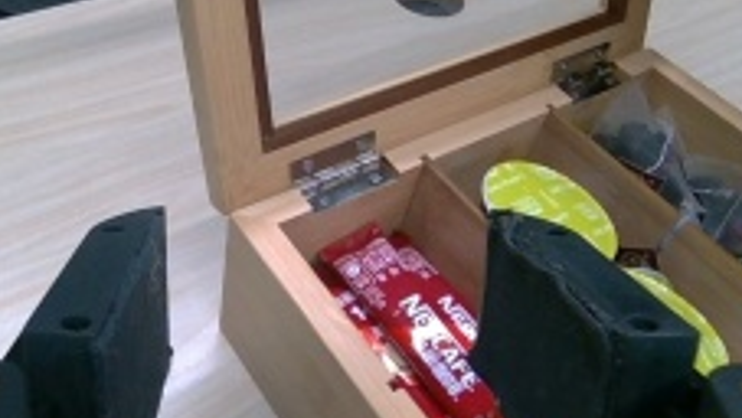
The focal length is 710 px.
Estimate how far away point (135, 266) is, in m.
0.089
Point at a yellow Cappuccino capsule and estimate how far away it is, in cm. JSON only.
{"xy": [531, 191], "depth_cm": 26.2}
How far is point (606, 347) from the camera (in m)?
0.074
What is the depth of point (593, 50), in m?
0.315
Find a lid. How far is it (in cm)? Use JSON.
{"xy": [367, 37], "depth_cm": 25.8}
